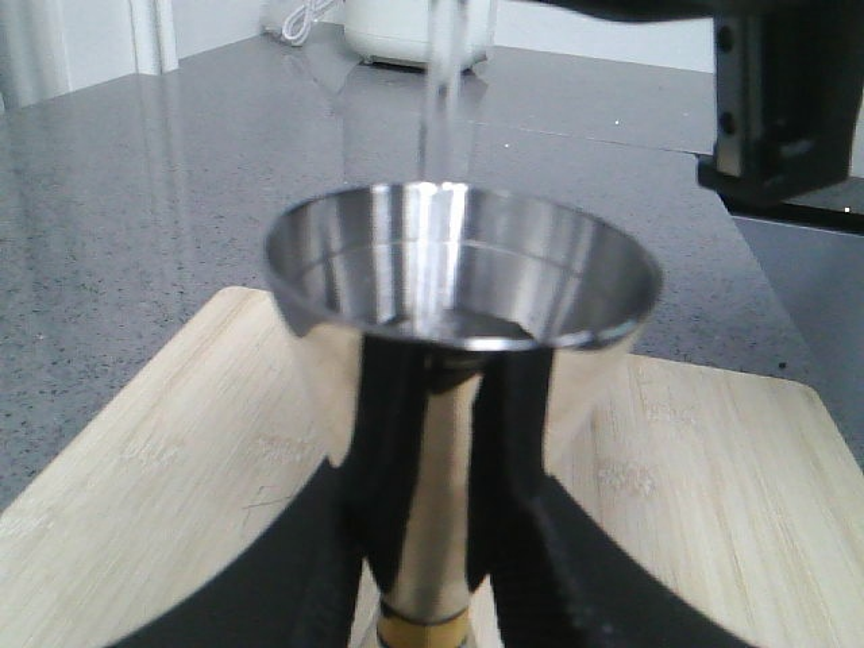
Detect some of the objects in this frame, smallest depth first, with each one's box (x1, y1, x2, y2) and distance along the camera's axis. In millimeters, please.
1. light wooden cutting board: [0, 288, 864, 648], 240 mm
2. white appliance: [344, 0, 497, 68], 920 mm

